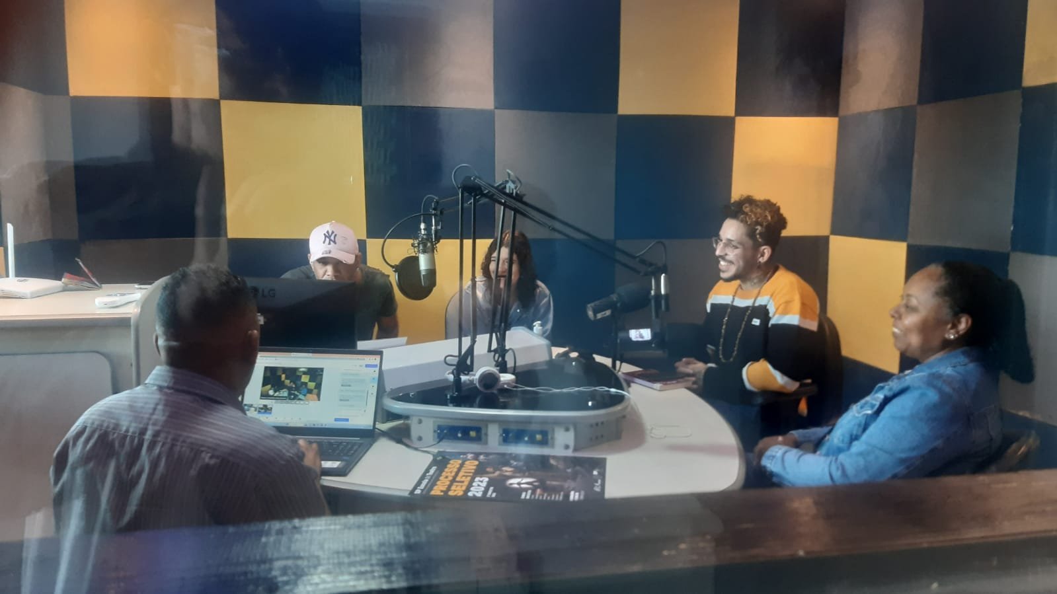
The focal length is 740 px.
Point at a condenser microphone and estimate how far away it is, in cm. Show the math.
Position in the image: (419, 266)
Opposite edges: (411, 299), (430, 215)
Size in the image = sqrt((430 - 411)^2 + (299 - 215)^2) = 86 px
Physical size: about 22.8 cm
Depth = focal length * physical size / size in the image = 740 * 22.8 / 86 = 196.2 cm
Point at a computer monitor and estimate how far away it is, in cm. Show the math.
Position in the image: (305, 313)
Opposite edges: (257, 303), (355, 322)
Size in the image = sqrt((355 - 257)^2 + (322 - 303)^2) = 100 px
Physical size: about 30.4 cm
Depth = focal length * physical size / size in the image = 740 * 30.4 / 100 = 225.0 cm
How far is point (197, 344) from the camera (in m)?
1.622
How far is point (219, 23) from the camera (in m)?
1.614
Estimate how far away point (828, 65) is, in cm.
214.3
